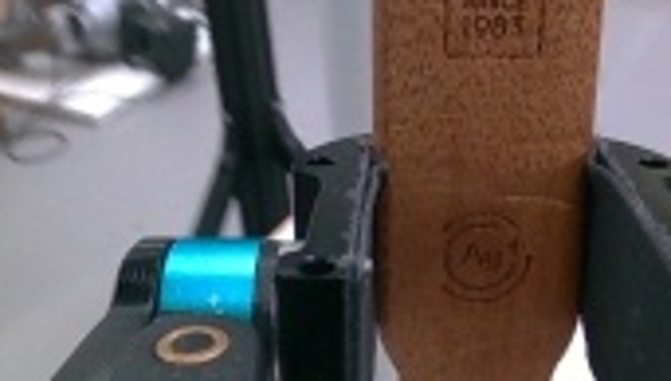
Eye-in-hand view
Out of the spot at [433, 25] and the spot at [100, 84], closest to the camera is the spot at [433, 25].
The spot at [162, 9] sits 2.48 m from the camera.
Between the spot at [413, 249] and the spot at [284, 45], the one lying at greater depth is the spot at [284, 45].
